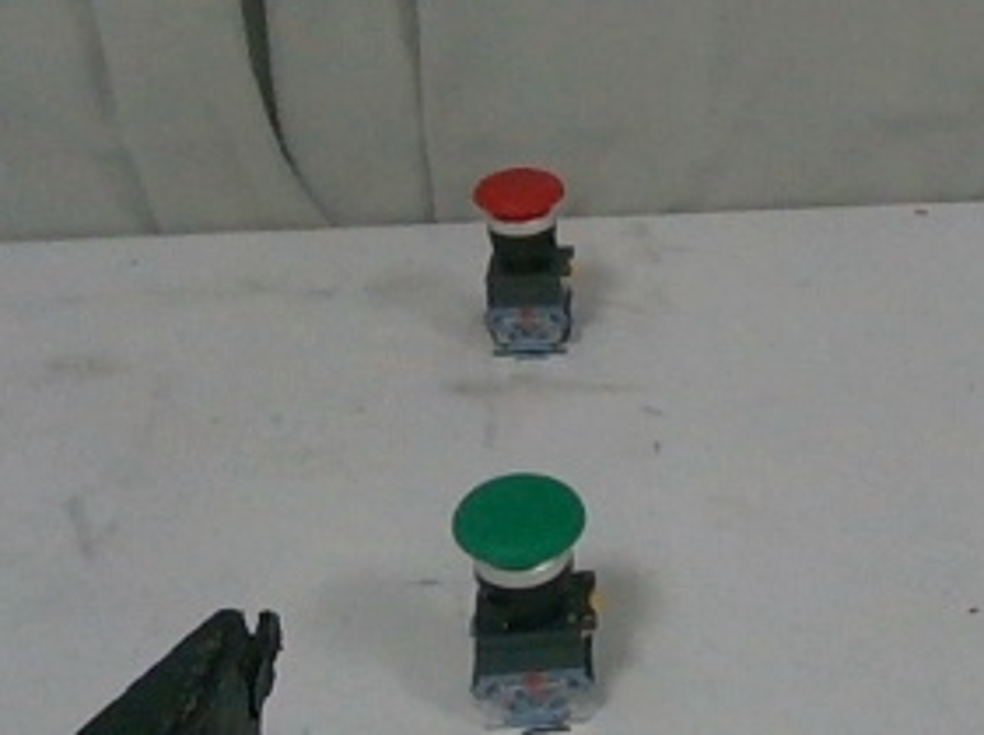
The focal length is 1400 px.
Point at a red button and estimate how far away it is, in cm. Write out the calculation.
Location: (516, 197)
Edges: (474, 196), (562, 196)
Size in pixels = 562 − 474 = 88 px
Actual size ≈ 3.6 cm
Distance from the camera = focal length × actual size ÷ size in pixels = 1400 × 3.6 ÷ 88 = 57.3 cm
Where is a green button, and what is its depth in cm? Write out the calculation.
Location: (516, 523)
Edges: (453, 521), (583, 521)
Size in pixels = 583 − 453 = 130 px
Actual size ≈ 3.7 cm
Distance from the camera = focal length × actual size ÷ size in pixels = 1400 × 3.7 ÷ 130 = 39.8 cm
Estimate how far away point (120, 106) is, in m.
0.66
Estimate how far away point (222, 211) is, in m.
0.70
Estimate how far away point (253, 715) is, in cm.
9.8
